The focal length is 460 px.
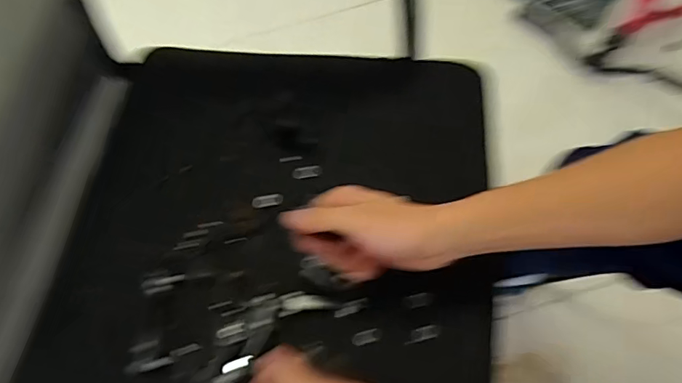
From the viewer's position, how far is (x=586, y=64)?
1.039m

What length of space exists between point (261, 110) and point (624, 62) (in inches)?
34.52

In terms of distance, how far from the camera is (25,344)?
500 millimetres

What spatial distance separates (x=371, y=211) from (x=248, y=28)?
906mm

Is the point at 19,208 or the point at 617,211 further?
the point at 19,208

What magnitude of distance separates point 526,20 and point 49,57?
1001 mm

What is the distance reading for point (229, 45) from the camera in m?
1.124

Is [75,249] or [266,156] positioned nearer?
[266,156]

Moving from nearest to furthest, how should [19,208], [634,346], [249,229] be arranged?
[249,229], [19,208], [634,346]

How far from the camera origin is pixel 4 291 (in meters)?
0.510

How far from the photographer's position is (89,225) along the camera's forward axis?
1.797 ft

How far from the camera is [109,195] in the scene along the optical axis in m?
0.544

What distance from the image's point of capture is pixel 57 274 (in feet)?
1.743

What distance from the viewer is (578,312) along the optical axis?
829mm

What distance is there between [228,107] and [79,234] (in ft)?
0.814

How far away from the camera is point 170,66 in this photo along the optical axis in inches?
21.03

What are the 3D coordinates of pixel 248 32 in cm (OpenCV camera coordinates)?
(-23.4, -39.9, 111.5)

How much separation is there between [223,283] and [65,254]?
0.810 ft

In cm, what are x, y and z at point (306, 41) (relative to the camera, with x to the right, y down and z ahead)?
(-8.8, -37.2, 111.0)

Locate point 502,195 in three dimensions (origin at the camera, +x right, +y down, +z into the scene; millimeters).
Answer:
(122, 3, 359)

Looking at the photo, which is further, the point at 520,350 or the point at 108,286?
the point at 520,350

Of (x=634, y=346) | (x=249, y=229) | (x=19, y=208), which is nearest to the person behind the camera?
(x=249, y=229)

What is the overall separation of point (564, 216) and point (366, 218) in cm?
14.5
